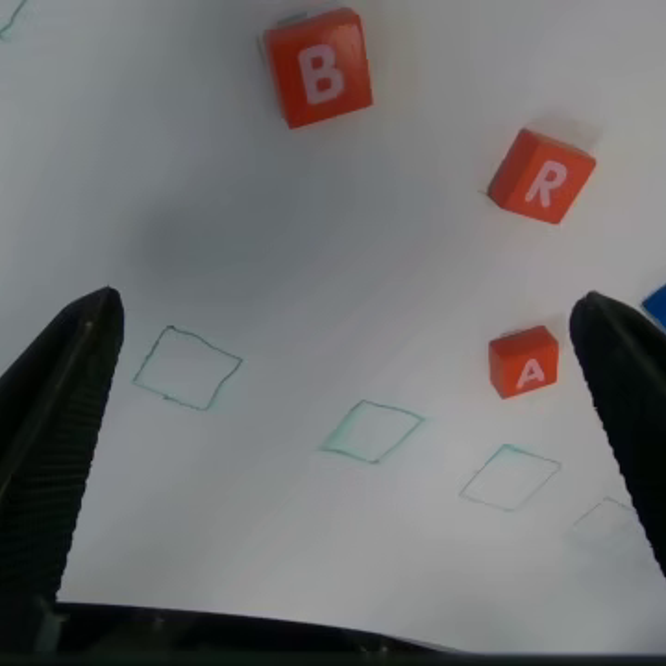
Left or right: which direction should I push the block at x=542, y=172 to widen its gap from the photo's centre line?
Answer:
right
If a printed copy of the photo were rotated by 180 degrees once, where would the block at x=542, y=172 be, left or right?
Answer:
left
